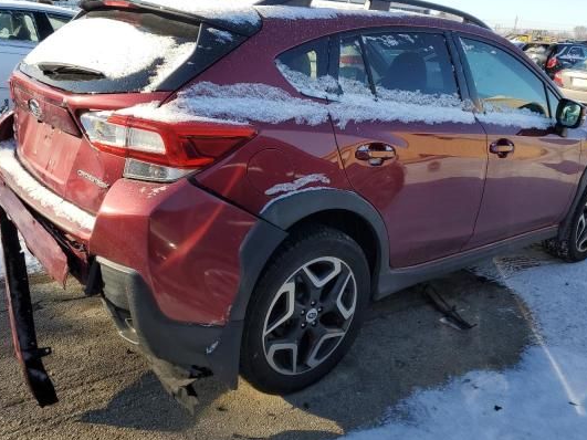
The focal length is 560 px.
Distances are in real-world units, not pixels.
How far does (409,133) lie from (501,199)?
39.6 inches

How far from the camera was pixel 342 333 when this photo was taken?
2.76 metres

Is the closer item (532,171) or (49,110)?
(49,110)

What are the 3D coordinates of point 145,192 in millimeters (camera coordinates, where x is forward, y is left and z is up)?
(2020, 530, 97)

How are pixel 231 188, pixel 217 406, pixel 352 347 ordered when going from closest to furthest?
1. pixel 231 188
2. pixel 217 406
3. pixel 352 347

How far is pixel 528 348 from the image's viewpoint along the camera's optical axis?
3.23 metres

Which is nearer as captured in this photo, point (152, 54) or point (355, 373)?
point (152, 54)

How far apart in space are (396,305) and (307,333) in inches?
46.8

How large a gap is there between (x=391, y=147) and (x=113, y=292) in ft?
4.55

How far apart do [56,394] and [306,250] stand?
4.35 ft

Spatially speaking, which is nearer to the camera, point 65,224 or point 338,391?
point 65,224

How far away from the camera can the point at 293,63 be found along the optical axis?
94.0 inches

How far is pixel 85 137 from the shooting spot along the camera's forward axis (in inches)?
87.2

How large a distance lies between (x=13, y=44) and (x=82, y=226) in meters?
5.15

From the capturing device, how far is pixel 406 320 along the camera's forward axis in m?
3.48

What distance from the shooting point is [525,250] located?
4812mm

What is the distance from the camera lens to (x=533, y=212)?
3.74m

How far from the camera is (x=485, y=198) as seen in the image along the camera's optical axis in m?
3.25

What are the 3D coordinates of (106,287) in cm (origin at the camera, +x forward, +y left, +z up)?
(212, 70, -25)

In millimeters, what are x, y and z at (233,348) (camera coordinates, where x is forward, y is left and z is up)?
(2249, 236, -510)

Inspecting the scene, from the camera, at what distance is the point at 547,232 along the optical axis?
4.05m

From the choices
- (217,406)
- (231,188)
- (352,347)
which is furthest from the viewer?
(352,347)

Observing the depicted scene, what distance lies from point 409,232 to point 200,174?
129cm
